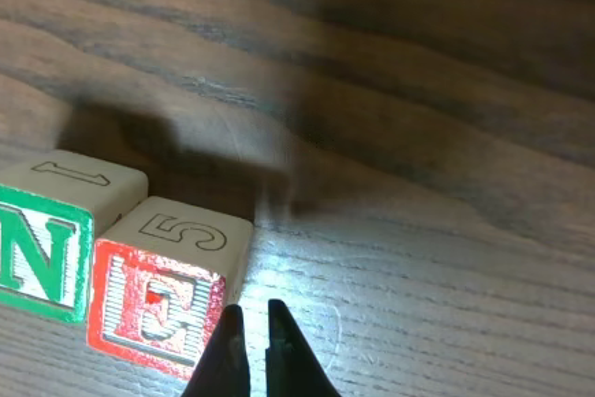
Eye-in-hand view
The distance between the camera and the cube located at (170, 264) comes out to 9 cm.
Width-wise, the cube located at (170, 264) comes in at 3 cm.
